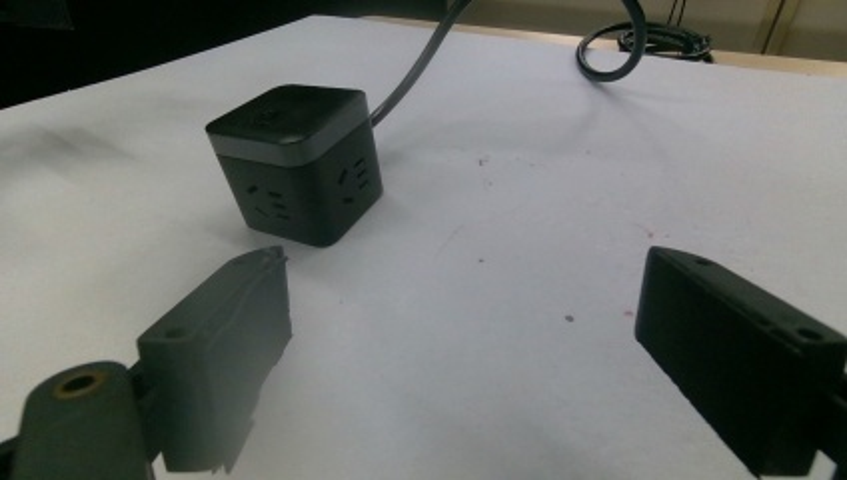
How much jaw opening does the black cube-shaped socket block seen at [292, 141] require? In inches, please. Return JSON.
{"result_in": 2.8}
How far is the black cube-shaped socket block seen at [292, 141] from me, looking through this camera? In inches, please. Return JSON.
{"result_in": 6.9}
